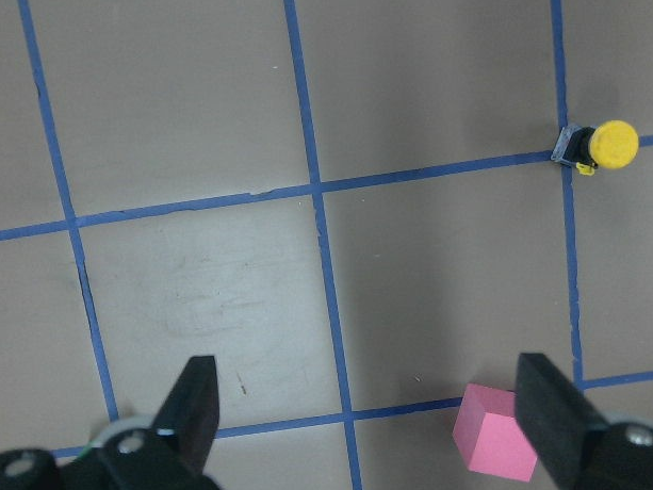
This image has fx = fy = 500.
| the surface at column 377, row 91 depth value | 0.46 m |
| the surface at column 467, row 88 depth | 0.46 m |
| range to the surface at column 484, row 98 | 0.46 m |
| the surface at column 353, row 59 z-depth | 0.46 m |
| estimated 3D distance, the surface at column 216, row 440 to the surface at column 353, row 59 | 0.40 m |
